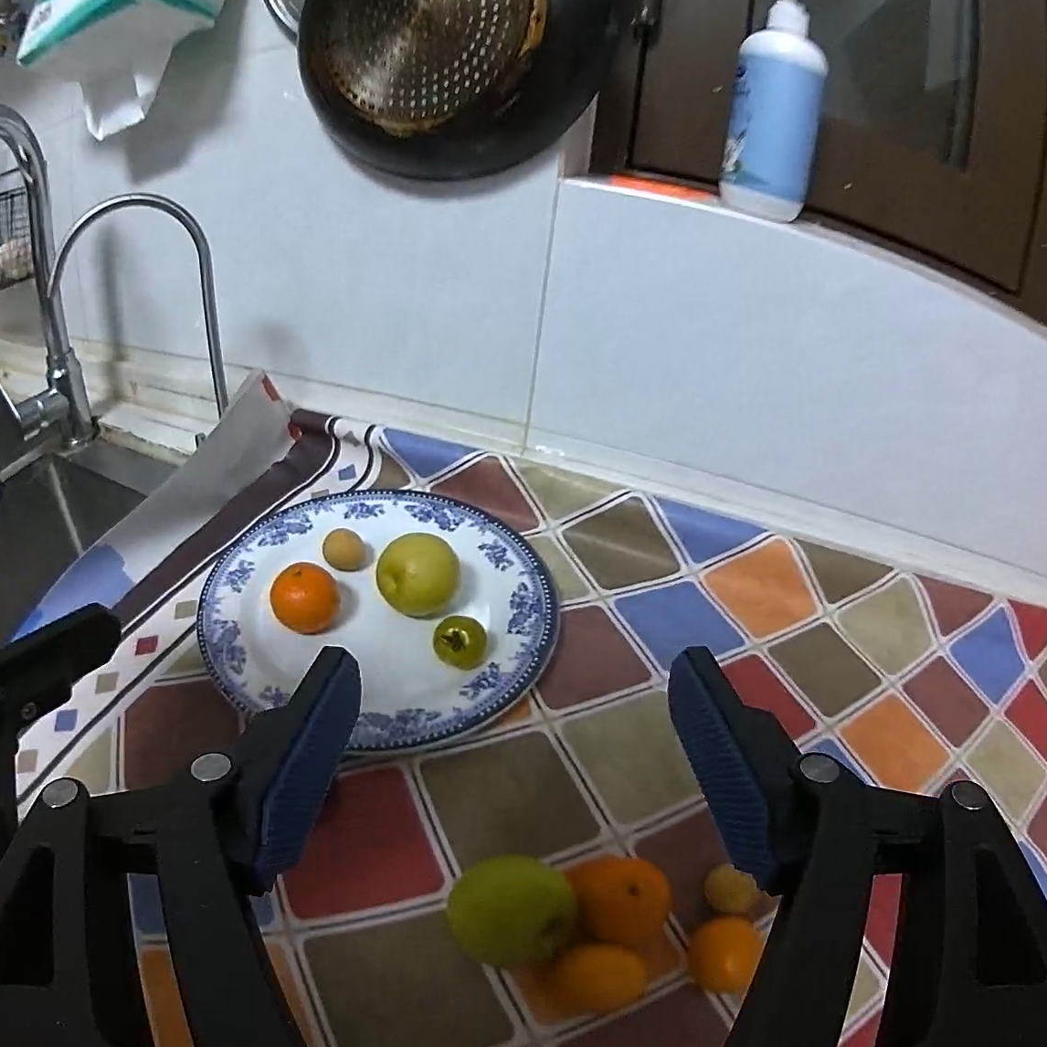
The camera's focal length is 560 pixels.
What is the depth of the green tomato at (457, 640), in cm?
30.5
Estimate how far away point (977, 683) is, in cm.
30.9
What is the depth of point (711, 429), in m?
0.38
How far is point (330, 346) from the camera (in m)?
0.45
